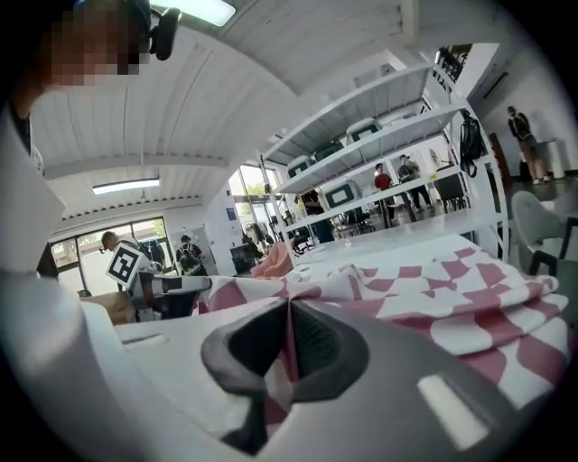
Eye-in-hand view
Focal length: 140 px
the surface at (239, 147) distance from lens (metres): 2.46
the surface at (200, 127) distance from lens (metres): 1.62
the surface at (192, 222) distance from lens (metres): 3.67
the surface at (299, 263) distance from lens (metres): 1.38
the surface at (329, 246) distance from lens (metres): 1.56
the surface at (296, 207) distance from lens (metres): 1.41
